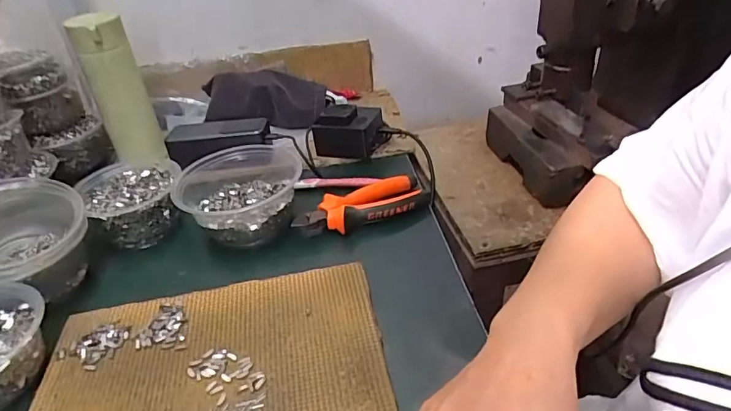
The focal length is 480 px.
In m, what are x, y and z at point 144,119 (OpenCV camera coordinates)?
(-0.314, -0.122, 0.687)

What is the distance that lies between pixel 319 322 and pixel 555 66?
0.363m

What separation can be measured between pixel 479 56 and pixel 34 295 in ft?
2.256

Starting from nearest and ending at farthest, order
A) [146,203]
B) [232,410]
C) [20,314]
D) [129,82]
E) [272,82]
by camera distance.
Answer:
[232,410] → [20,314] → [146,203] → [129,82] → [272,82]

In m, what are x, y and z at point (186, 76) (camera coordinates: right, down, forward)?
(-0.284, -0.205, 0.768)

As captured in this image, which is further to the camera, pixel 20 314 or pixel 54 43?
pixel 54 43

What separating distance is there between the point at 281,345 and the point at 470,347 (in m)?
0.152

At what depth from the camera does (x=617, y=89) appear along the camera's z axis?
20.53 inches

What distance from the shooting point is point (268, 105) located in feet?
2.353

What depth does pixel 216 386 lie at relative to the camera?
362 mm

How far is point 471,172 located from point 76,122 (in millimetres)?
538

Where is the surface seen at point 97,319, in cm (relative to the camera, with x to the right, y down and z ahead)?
(-23.6, 10.1, 42.7)

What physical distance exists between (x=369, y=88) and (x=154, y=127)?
34.7cm

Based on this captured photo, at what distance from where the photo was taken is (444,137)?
27.53 inches

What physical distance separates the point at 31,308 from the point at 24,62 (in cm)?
34.8

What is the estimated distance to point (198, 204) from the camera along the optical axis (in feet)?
1.759

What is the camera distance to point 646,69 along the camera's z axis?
1.639 feet

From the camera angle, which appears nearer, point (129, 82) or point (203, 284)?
point (203, 284)

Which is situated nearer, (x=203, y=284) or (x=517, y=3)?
(x=203, y=284)

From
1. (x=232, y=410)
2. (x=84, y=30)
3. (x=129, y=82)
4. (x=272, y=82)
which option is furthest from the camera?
(x=272, y=82)

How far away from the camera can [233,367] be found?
0.374 m

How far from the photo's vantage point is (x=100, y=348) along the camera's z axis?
400mm

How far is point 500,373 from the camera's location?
0.256 metres
